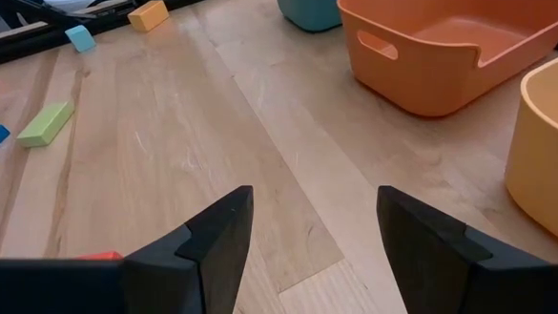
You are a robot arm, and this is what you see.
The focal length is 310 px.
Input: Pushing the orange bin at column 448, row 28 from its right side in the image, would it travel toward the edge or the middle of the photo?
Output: the middle
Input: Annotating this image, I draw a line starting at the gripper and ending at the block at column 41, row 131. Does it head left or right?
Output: left
